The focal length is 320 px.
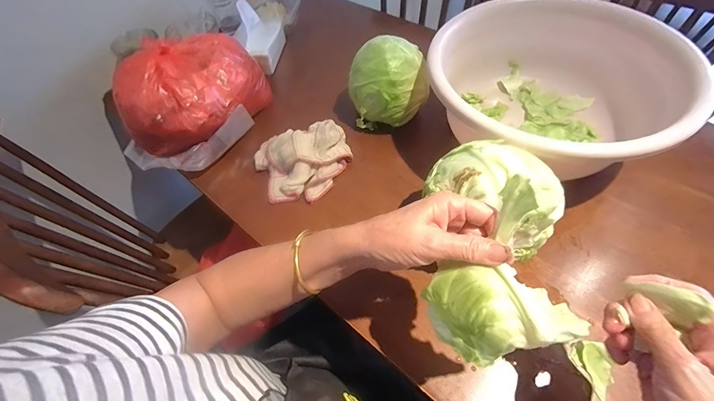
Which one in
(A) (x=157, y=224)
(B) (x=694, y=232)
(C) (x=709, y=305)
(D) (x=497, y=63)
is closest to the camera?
(C) (x=709, y=305)

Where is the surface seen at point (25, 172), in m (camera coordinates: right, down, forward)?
(-0.585, -0.050, 0.565)

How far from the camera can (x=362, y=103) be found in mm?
517

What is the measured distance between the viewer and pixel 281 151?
498 millimetres

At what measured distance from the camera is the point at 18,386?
0.160 m

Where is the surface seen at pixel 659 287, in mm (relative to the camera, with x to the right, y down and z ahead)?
(228, 66, 242)

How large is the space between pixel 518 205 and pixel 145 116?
520 mm

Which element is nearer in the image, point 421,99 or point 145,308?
point 145,308

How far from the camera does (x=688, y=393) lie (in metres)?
0.200

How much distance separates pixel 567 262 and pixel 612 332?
16.8 centimetres

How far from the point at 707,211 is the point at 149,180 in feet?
3.793

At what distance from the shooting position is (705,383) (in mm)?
199

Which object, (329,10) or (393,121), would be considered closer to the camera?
(393,121)

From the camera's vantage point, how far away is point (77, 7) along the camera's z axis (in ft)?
2.515

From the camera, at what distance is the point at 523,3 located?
1.637ft

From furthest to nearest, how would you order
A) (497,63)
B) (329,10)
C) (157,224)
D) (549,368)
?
1. (157,224)
2. (329,10)
3. (497,63)
4. (549,368)

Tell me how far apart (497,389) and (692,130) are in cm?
34.8

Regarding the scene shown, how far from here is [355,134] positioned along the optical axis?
1.811ft

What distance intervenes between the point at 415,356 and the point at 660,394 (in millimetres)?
206

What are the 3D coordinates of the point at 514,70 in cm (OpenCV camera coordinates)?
(28.9, -23.9, 58.7)

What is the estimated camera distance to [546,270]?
39.6 cm

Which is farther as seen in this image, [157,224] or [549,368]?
[157,224]

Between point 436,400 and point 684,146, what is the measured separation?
509 mm
